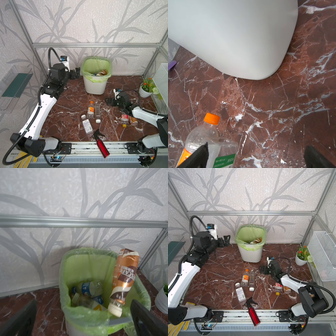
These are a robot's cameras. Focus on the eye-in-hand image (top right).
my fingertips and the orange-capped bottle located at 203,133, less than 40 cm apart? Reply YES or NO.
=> YES.
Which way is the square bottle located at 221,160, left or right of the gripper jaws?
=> left
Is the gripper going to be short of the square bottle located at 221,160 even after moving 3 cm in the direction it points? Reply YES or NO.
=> YES.
